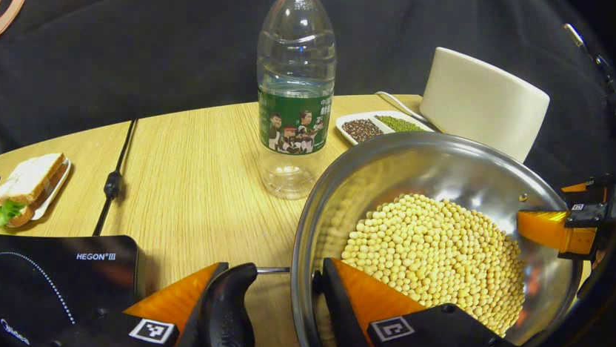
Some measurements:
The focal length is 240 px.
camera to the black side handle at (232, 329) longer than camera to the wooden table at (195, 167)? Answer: no
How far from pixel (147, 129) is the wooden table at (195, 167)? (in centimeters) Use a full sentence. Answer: The distance from the wooden table at (195, 167) to pixel (147, 129) is 16 cm.
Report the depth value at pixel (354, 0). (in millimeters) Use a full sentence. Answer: Seen from the camera, pixel (354, 0) lies at a depth of 334 mm.
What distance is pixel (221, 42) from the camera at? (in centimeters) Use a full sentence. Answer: The distance between the lens and pixel (221, 42) is 32 cm.
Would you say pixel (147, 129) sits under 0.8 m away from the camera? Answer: yes
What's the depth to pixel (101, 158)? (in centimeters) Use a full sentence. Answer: Looking through the camera, pixel (101, 158) is about 24 cm away.
